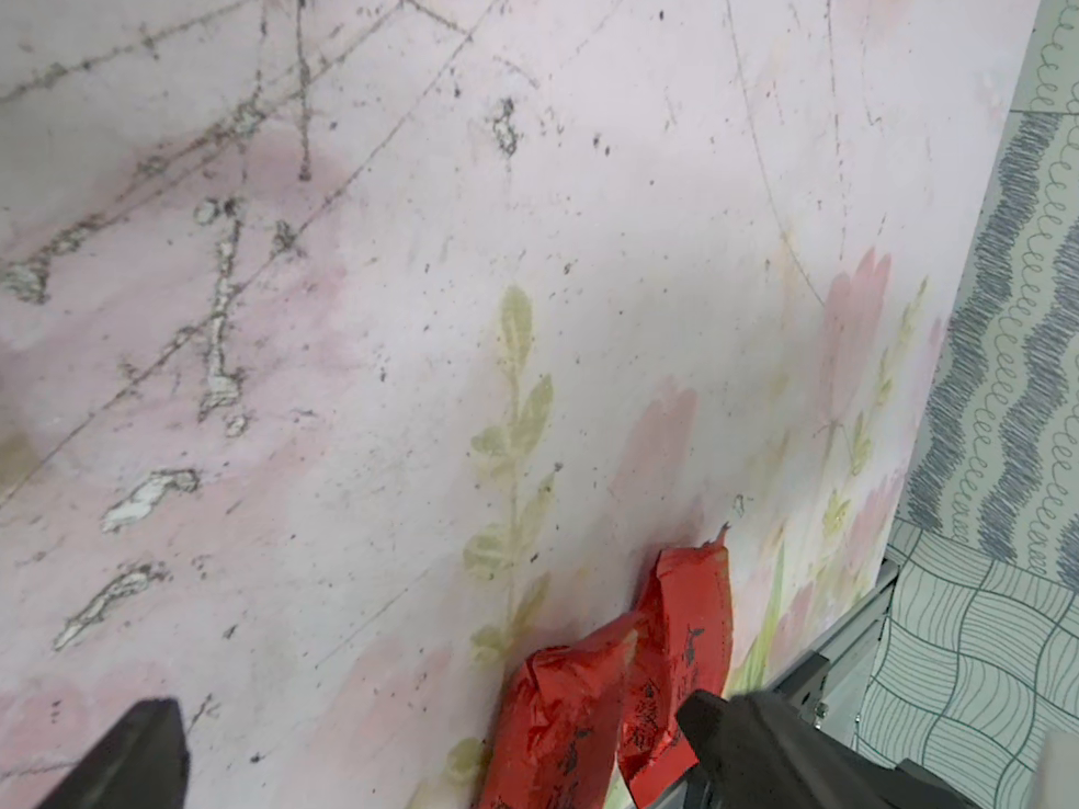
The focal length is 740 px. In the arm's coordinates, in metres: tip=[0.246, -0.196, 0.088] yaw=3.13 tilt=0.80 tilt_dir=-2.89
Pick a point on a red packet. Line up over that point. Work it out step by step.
Red packet: at (558, 724)
Spot straight below the gripper: (190, 518)
Error right in the image: about 0.099 m
Error up in the image: about -0.098 m
Image right, in the arm's axes = (cos(yaw), sin(yaw)) = (cos(3.13), sin(3.13)) = (-1.000, 0.012)
Image up, in the arm's axes = (-sin(yaw), cos(yaw)) = (-0.012, -1.000)
Move = error right * image right + error up * image up = 0.099 * (-1.000, 0.012) + (-0.098) * (-0.012, -1.000) = (-0.098, 0.099) m
Target = tip + move = (0.246, -0.196) + (-0.098, 0.099) = (0.148, -0.097) m
Distance to move = sqrt((-0.098)^2 + 0.099^2) = 0.139 m
Lined up before moving (within 0.02 m)? 0.139 >= 0.02, so no
